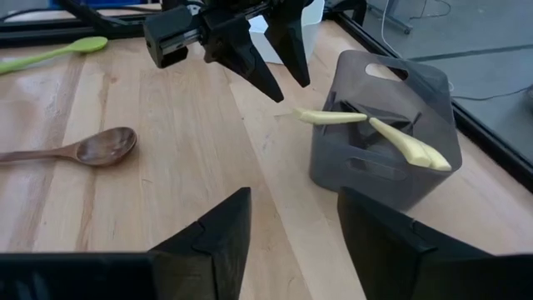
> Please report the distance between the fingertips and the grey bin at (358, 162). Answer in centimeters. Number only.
16.6
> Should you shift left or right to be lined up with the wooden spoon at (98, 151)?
left
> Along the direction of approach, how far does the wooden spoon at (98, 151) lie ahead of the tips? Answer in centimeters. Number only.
19.8
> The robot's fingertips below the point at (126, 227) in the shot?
no
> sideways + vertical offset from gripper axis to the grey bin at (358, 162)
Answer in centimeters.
right by 7.5, then down by 4.4
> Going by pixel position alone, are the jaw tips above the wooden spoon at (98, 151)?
no
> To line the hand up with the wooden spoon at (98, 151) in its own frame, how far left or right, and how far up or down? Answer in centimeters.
left by 21.1, then down by 5.4
